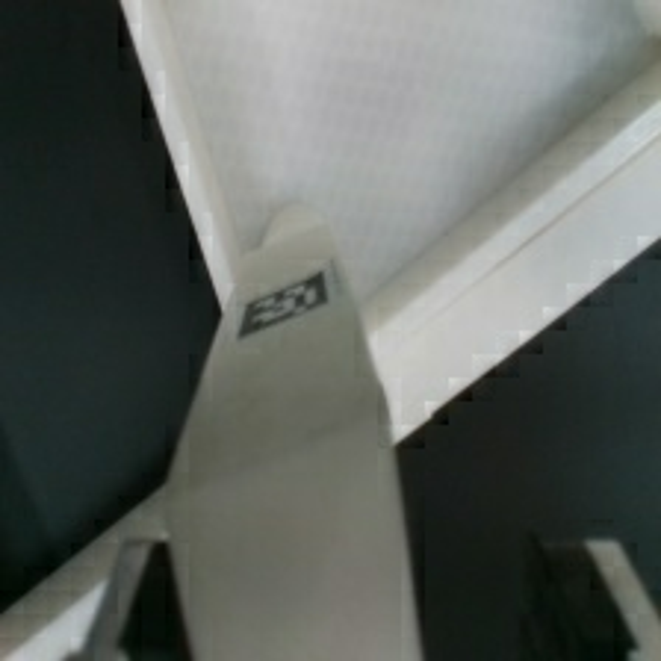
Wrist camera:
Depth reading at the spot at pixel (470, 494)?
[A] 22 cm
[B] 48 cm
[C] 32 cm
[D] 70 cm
A
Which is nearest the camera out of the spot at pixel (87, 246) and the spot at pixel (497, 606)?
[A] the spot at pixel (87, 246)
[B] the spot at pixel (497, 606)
A
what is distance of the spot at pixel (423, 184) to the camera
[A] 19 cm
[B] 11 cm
A
